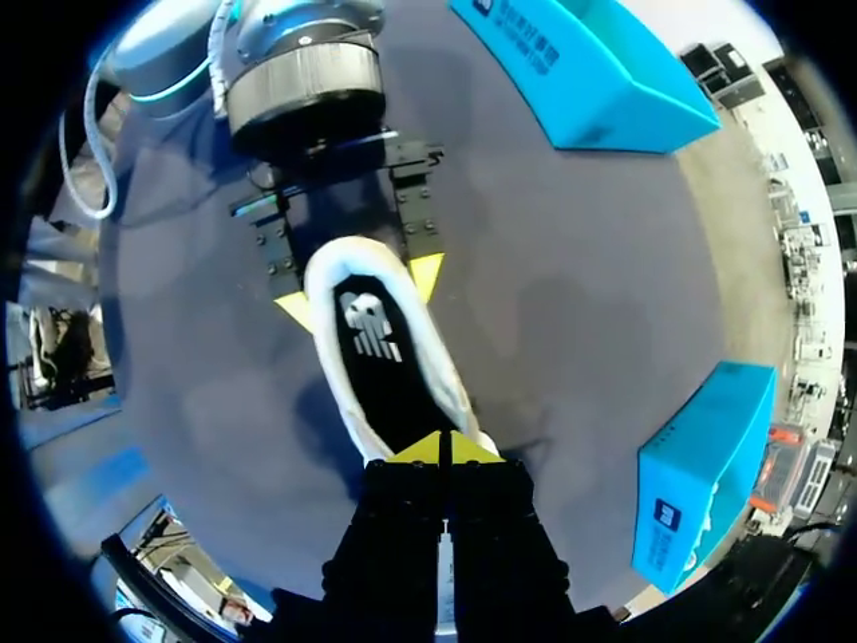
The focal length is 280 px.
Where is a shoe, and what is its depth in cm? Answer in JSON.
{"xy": [394, 382], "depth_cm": 20.7}
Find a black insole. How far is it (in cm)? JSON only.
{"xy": [379, 347], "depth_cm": 20.1}
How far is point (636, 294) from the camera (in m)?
0.293
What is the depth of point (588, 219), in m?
0.275
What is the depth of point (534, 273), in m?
0.262
